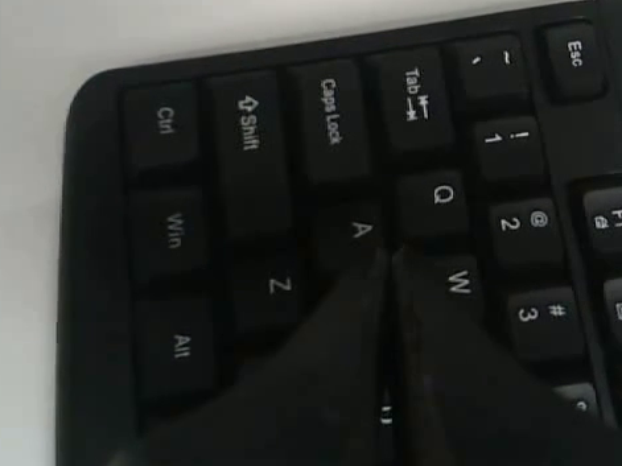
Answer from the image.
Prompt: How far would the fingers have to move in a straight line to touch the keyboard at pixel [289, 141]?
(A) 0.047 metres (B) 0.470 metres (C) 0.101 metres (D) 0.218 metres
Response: (A)

